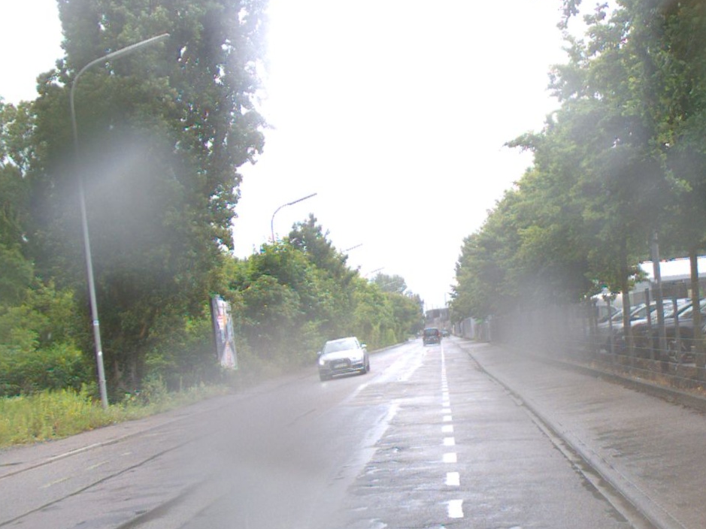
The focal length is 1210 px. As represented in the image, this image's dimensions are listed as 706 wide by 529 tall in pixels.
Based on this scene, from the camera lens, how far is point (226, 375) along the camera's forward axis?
4632 centimetres

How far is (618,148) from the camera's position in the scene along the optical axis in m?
21.1

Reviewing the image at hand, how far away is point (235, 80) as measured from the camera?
47916 mm

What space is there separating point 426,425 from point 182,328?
2775 centimetres

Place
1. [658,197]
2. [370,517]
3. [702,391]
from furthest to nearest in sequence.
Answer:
[658,197] → [702,391] → [370,517]

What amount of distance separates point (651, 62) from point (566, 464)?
20.5ft

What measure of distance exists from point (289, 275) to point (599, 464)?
5335 centimetres

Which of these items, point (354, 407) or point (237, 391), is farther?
point (237, 391)

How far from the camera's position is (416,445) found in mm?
16359

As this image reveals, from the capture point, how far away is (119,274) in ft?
149

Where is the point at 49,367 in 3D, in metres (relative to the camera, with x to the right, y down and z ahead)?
(-16.45, 5.40, 69.04)

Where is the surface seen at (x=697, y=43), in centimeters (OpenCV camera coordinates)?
(377, -232, 1311)

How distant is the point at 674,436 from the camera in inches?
557

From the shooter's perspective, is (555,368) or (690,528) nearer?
(690,528)

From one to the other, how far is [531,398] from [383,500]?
13406 mm

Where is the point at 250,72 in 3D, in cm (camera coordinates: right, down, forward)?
(-389, -709, 4843)

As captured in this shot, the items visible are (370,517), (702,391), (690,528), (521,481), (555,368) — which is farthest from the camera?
(555,368)

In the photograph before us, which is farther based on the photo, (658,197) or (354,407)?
(354,407)

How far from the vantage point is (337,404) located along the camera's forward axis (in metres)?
28.7

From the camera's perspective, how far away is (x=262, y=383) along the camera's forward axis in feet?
174

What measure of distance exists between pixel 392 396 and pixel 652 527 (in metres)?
21.2

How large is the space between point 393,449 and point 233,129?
107 ft

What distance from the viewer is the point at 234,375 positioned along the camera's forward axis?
46.7 metres
